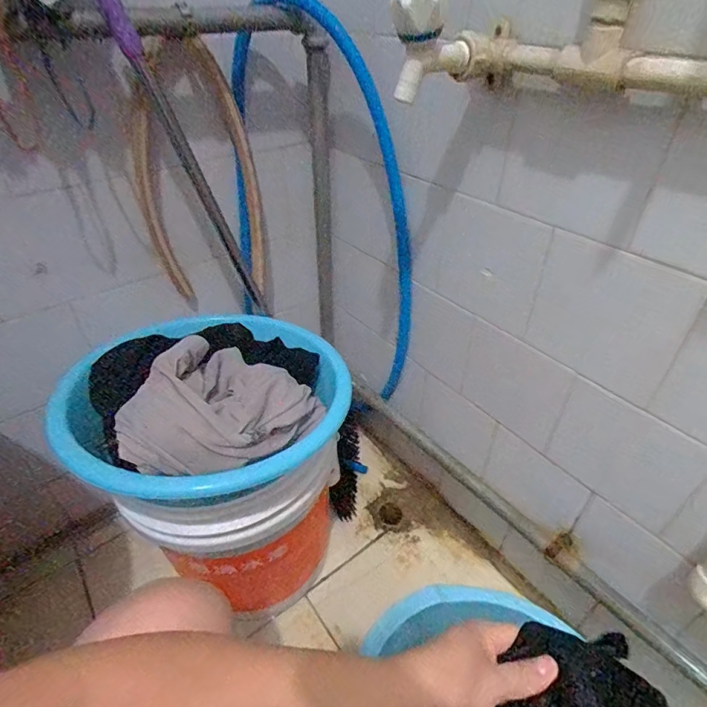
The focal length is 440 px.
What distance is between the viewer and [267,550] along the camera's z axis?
600mm

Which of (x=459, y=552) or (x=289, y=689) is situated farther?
(x=459, y=552)

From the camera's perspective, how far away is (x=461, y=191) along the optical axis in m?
0.538

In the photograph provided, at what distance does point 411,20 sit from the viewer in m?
0.344

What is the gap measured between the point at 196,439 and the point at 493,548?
614 millimetres

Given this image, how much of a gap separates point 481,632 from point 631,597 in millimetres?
352

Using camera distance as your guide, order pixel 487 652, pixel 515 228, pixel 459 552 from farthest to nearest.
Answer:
1. pixel 459 552
2. pixel 515 228
3. pixel 487 652

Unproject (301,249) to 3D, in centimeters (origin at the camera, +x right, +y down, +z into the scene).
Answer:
(-9.7, -19.1, 81.0)

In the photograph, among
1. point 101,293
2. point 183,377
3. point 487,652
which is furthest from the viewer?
point 101,293

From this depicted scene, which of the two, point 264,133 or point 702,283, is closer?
point 702,283

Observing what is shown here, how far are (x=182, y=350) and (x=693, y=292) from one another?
49.2 centimetres

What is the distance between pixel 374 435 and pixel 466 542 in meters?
0.289

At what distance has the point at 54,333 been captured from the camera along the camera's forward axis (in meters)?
0.680

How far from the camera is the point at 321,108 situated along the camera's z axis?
66.9cm

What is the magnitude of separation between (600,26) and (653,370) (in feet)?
1.000

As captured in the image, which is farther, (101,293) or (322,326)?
(322,326)

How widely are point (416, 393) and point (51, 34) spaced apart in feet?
2.134

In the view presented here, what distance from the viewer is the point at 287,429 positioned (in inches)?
18.57

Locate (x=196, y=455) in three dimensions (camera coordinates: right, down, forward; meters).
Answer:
(-0.149, 0.097, 0.418)

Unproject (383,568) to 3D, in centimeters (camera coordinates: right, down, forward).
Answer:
(5.4, 39.2, 79.9)

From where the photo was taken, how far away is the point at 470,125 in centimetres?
48.9

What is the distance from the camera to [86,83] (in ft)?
1.551

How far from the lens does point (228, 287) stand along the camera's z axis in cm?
80.6
